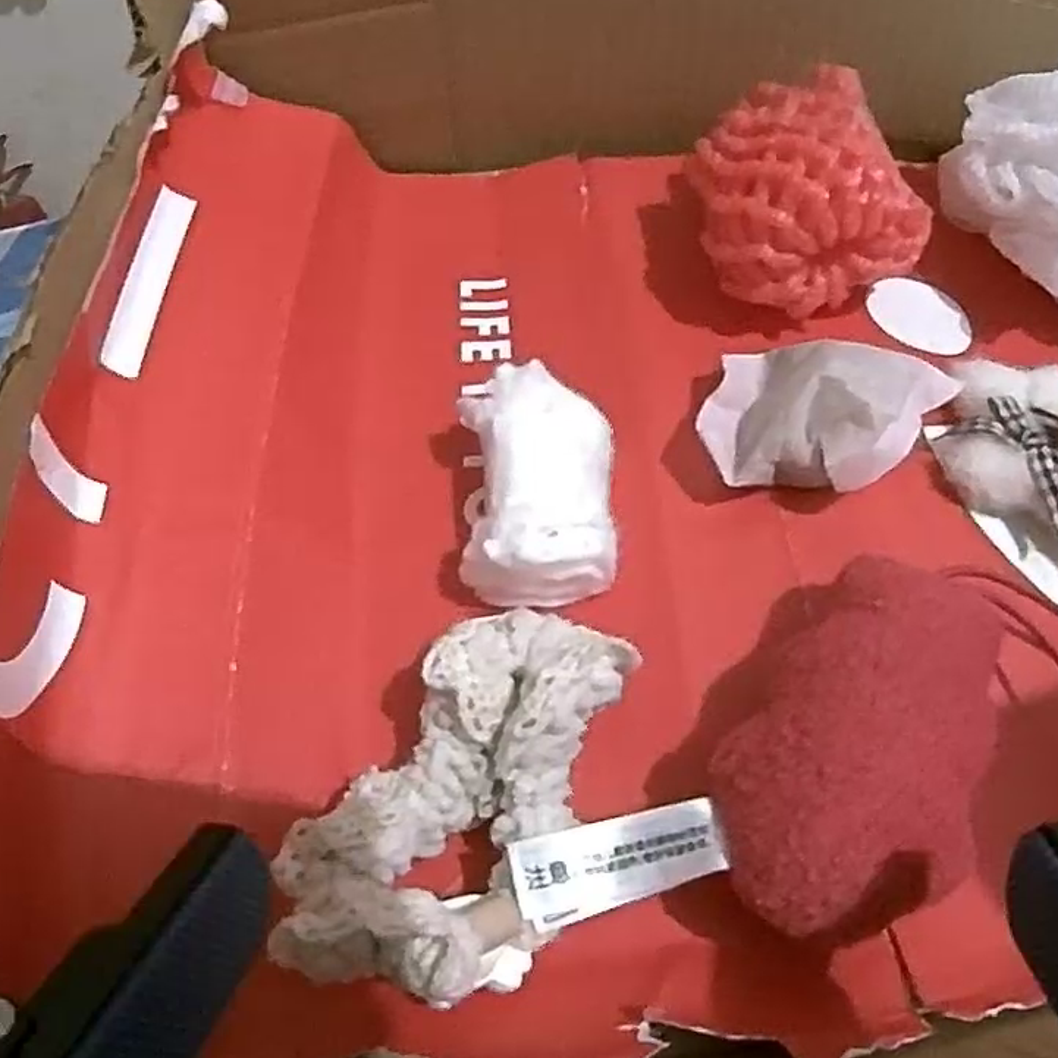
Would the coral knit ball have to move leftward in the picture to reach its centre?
Yes.
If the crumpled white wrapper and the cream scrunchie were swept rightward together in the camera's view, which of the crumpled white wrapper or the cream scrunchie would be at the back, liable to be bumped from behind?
The cream scrunchie.
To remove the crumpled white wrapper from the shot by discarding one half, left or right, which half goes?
Right.
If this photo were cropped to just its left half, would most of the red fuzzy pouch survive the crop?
No.
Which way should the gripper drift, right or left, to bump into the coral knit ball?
Right.
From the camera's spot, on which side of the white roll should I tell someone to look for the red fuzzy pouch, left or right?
Right.
